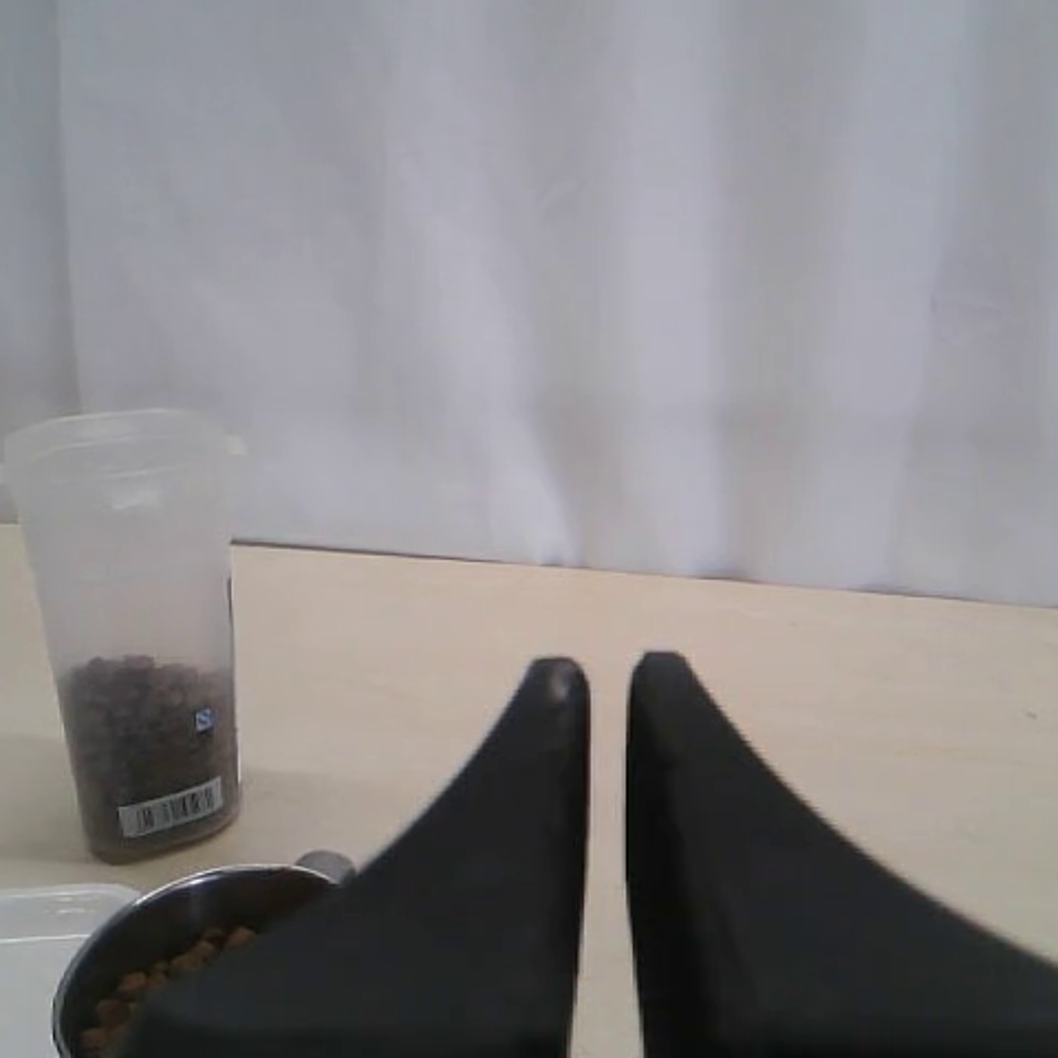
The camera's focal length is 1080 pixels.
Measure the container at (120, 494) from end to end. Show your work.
True size ≈ 17.6 cm
Edges: (102, 414), (206, 836)
Size in pixels = √((206 - 102)² + (836 - 414)²) = 435 px
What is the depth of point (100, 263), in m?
0.649
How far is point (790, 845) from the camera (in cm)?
7.7
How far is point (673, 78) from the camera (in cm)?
57.5
